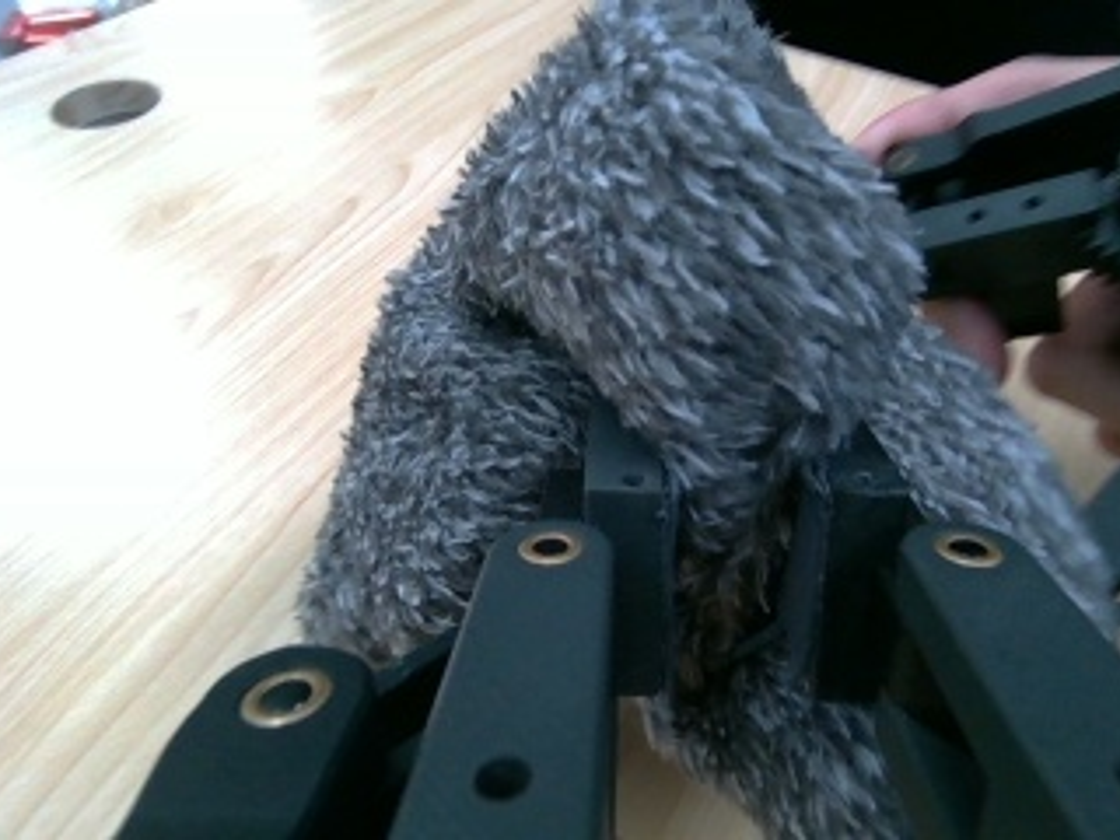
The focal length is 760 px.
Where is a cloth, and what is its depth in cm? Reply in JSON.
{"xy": [684, 316], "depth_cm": 8.6}
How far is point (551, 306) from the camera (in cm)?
9.5
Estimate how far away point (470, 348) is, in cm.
11.4
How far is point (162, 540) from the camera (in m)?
0.218
